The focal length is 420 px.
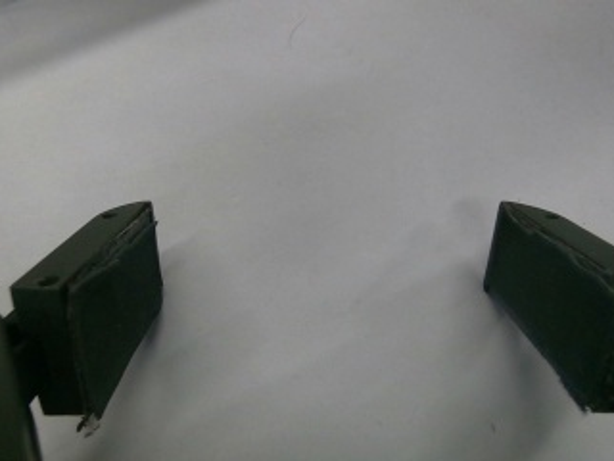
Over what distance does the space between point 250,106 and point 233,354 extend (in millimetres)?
74

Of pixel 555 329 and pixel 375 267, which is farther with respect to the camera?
pixel 375 267

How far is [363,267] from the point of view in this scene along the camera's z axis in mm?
106

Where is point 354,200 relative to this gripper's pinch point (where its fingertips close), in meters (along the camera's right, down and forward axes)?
(0.006, -0.010, 0.003)

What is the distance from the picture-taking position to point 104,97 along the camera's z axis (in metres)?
0.13

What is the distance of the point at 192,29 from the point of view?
14.2 cm

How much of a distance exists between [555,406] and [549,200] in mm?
54

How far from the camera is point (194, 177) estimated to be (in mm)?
116

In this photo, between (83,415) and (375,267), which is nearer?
(83,415)

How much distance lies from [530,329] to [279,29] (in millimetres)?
120

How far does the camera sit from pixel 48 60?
134 mm

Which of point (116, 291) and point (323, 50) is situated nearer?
point (116, 291)

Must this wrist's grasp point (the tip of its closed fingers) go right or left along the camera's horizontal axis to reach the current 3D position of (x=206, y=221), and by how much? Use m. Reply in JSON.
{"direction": "left", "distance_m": 0.034}

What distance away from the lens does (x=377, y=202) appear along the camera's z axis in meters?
0.12

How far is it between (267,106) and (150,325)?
0.237ft

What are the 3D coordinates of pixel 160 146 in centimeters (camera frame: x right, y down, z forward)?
(-4.3, -2.4, 12.0)

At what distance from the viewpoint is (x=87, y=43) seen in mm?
138

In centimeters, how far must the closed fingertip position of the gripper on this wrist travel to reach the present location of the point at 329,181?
1.7

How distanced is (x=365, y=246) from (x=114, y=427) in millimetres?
71

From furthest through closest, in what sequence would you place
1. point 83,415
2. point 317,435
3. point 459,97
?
point 459,97 > point 317,435 > point 83,415

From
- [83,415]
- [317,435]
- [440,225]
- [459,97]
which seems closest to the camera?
[83,415]

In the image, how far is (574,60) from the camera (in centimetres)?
14.1

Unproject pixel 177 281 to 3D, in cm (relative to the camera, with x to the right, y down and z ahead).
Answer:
(-3.2, 1.3, 10.3)

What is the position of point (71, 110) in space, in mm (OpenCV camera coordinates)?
(-72, -37, 125)

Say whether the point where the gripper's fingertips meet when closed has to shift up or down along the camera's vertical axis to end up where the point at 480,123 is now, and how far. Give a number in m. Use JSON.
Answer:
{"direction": "up", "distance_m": 0.034}

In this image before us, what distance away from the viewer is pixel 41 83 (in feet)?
0.42

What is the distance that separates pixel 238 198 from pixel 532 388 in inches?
3.34
